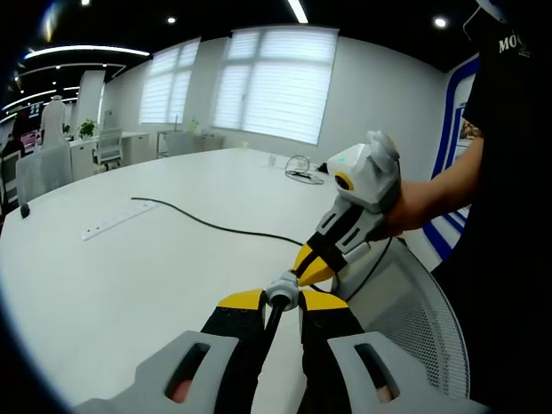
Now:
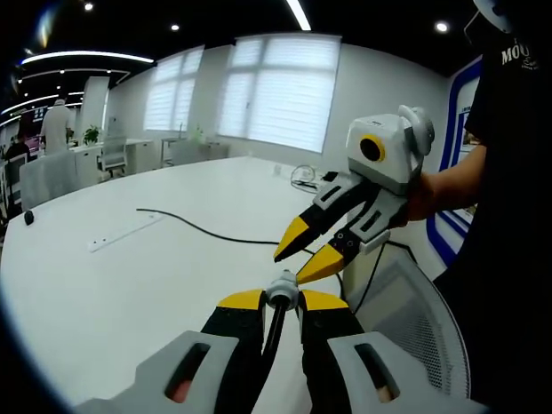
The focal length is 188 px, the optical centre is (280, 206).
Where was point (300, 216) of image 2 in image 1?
moved
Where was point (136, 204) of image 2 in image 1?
[130, 193]
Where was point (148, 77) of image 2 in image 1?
[144, 70]
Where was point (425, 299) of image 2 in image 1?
[420, 286]
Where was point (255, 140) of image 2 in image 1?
[250, 132]
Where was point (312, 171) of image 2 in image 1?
[307, 162]
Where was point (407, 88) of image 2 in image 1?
[404, 82]
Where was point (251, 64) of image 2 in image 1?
[247, 56]
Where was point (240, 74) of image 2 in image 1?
[236, 66]
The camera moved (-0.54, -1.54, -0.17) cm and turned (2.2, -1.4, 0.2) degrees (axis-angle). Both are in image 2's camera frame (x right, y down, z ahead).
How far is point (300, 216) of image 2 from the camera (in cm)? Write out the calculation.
In image 1: it moved, so can't triangulate
Depth ≈ 19.4 cm
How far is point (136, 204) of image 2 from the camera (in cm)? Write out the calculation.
In image 1: (130, 193)
Lens distortion: too large to triangulate
Depth ≈ 57.3 cm
